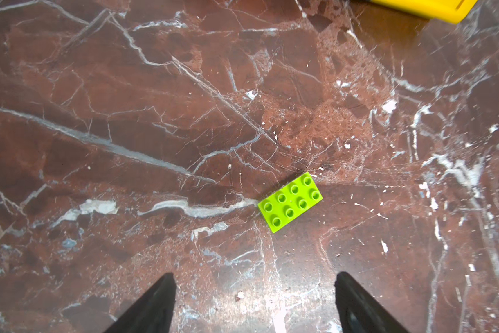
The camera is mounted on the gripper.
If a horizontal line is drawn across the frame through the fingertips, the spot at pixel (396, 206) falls above it.
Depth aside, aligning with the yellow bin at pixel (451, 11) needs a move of 8.6 in to the right and 5.5 in up.
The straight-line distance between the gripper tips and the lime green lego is 4.6 in.
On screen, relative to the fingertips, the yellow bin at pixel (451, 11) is higher.
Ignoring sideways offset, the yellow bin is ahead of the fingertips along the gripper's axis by 8.1 in.
